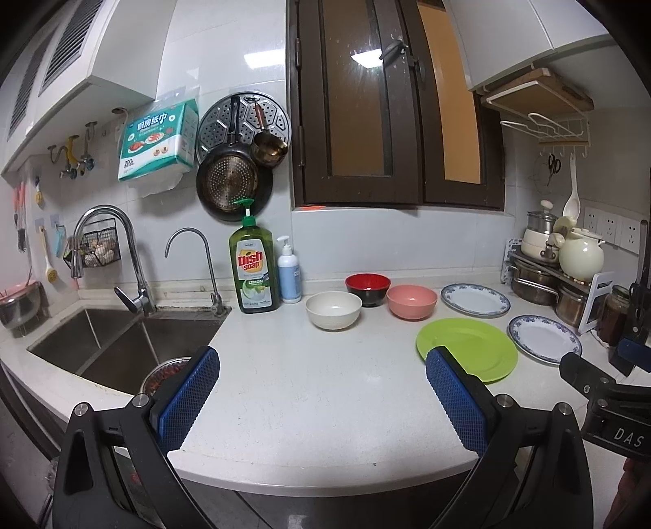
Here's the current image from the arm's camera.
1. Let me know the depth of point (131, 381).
20.4 inches
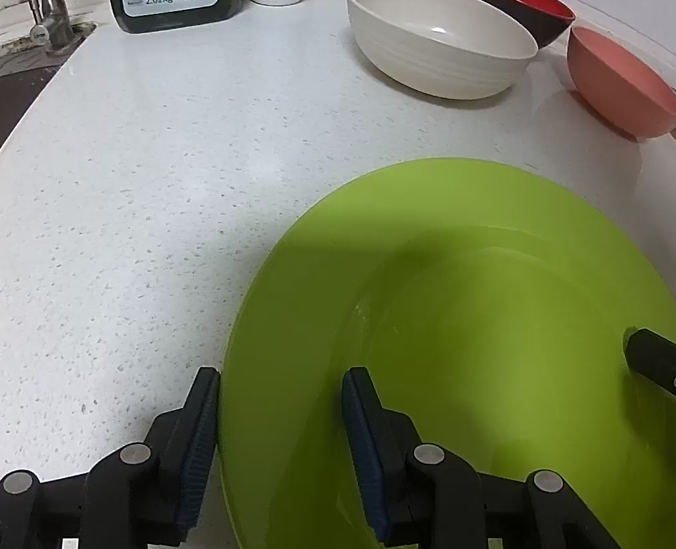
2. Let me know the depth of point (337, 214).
6.0 inches
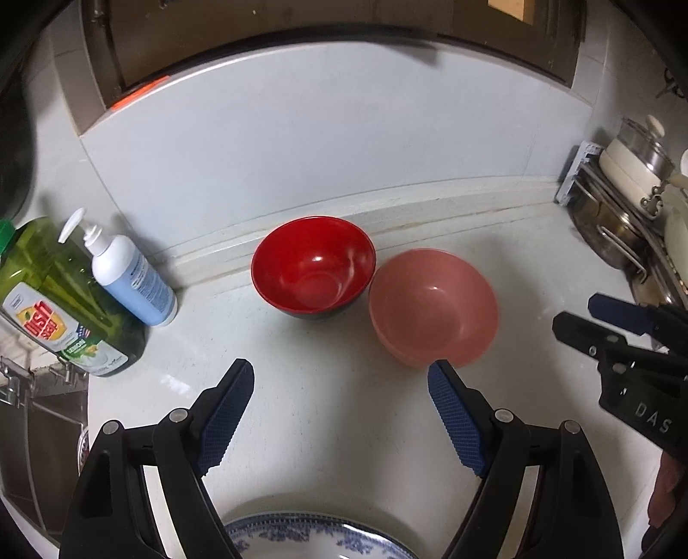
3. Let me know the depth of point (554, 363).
9.1 inches
